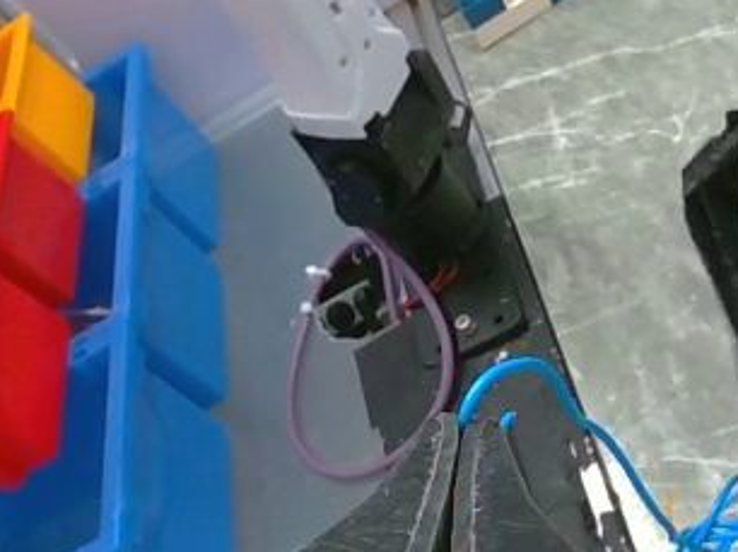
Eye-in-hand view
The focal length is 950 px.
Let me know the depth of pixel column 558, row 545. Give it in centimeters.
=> approx. 8.9 centimeters
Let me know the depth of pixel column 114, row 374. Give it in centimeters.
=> approx. 56.1 centimeters
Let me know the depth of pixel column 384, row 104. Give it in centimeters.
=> approx. 51.8 centimeters
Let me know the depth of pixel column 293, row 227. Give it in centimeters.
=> approx. 74.5 centimeters
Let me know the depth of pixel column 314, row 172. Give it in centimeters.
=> approx. 77.1 centimeters
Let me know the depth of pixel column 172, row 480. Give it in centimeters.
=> approx. 56.2 centimeters
